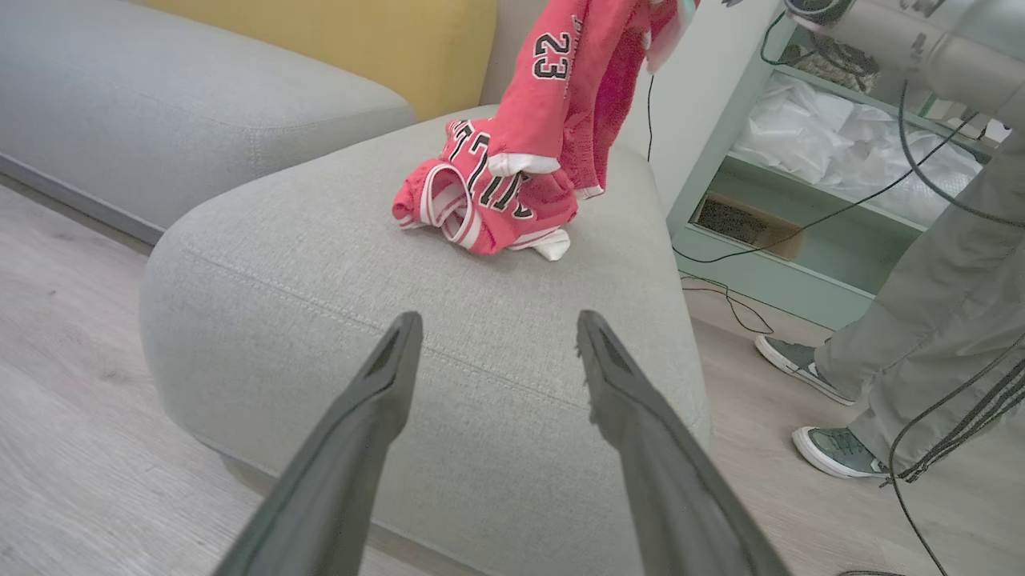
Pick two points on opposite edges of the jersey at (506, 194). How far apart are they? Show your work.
Physical size ≈ 15.3 cm
Edge pixels: (421, 164), (572, 218)
Size in pixels = √((572 - 421)² + (218 - 164)²) = 160 px
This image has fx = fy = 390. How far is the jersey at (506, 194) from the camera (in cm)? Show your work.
Distance = focal length × physical size / size in pixels = 390 × 15.3 / 160 = 37.3 cm
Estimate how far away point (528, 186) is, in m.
0.367
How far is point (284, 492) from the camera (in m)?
0.061
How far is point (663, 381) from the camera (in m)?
0.328
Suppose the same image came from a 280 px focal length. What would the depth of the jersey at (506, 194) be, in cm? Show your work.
Distance = focal length × physical size / size in pixels = 280 × 15.3 / 160 = 26.8 cm
